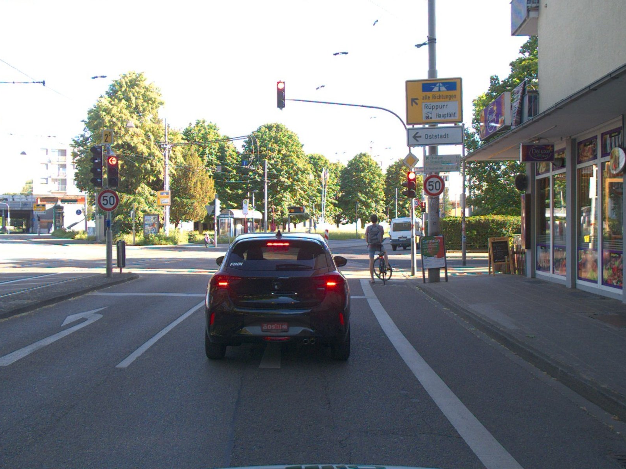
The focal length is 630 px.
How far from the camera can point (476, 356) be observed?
7.71 meters

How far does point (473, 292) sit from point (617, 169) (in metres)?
3.93

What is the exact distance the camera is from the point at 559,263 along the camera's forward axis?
15164 millimetres

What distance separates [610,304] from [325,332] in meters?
6.23

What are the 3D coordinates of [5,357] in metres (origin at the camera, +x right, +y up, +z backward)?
(-3.57, -1.36, -7.28)

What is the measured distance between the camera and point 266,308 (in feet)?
22.8

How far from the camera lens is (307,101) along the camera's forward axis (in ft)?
68.4

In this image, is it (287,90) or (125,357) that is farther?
(287,90)

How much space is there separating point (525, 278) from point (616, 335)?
8.71 meters

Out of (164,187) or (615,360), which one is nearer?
(615,360)

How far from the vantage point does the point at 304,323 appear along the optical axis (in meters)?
6.88

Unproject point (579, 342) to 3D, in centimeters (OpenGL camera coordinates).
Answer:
(324, -126, -775)

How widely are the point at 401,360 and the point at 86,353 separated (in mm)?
3785

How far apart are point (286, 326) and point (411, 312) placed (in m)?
5.06

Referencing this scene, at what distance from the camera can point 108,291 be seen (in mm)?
14651

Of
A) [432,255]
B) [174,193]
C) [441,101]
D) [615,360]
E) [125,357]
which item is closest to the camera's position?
[615,360]

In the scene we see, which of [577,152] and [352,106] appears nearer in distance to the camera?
[577,152]

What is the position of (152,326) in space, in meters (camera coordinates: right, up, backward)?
(-2.44, -1.34, -9.56)

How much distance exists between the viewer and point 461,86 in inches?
687

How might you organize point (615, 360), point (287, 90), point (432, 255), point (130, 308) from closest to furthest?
point (615, 360) < point (130, 308) < point (287, 90) < point (432, 255)

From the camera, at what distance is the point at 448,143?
17498 millimetres

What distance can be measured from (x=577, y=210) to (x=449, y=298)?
352cm

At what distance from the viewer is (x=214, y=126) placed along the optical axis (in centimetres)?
7654
